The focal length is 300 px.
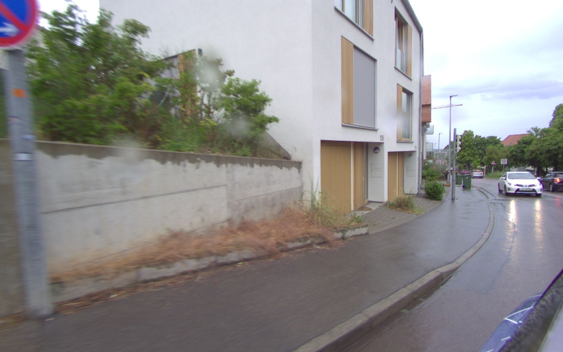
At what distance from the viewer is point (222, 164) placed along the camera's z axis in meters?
4.94

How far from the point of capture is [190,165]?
173 inches

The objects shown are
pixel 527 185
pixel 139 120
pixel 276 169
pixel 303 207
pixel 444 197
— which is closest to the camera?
pixel 139 120

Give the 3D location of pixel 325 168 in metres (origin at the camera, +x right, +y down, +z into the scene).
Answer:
(1.15, -0.20, 7.86)

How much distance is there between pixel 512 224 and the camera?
29.0 feet

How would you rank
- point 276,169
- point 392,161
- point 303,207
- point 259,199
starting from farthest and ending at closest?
point 392,161, point 303,207, point 276,169, point 259,199

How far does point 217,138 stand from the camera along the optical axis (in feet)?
21.6

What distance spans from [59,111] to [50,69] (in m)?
0.49

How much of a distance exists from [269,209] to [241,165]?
124 centimetres

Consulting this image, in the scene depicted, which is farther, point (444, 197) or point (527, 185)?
point (527, 185)

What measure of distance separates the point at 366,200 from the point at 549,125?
47.3 metres

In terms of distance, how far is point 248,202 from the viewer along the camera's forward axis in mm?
5499

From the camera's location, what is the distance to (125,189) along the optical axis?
140 inches

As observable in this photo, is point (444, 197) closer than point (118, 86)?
No

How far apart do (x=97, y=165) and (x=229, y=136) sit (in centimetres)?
311

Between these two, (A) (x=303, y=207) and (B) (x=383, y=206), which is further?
(B) (x=383, y=206)

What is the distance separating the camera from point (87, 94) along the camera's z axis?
405 centimetres

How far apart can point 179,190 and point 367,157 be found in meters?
8.90

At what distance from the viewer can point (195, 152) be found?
4963 mm

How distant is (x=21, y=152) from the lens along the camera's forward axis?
8.05ft

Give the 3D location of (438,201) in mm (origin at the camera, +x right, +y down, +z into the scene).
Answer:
(7558, 1173, 14371)

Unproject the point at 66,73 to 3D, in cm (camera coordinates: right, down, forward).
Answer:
(-271, -124, 367)

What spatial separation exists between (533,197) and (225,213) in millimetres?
20176
